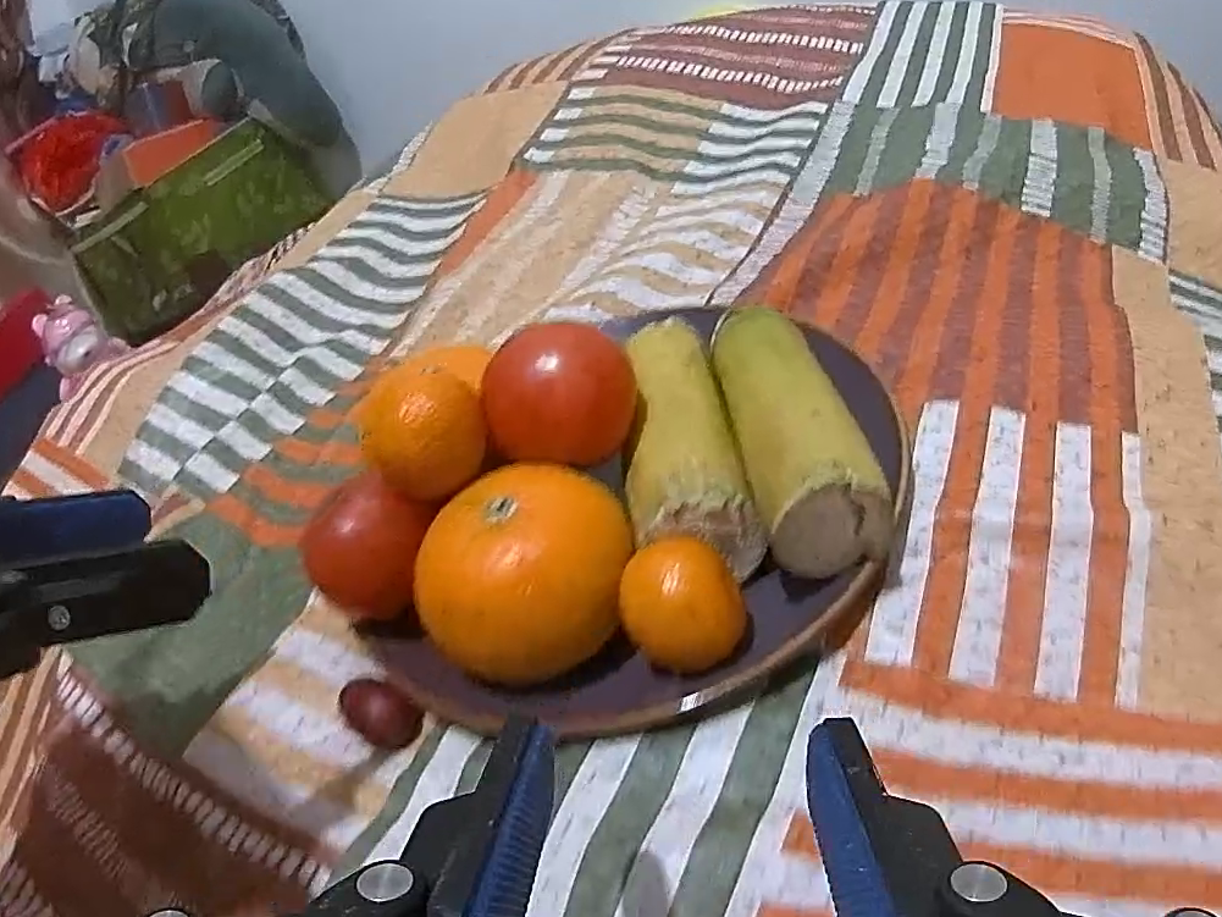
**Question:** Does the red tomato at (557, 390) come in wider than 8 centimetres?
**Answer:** no

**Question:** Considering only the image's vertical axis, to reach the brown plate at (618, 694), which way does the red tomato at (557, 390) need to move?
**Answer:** down

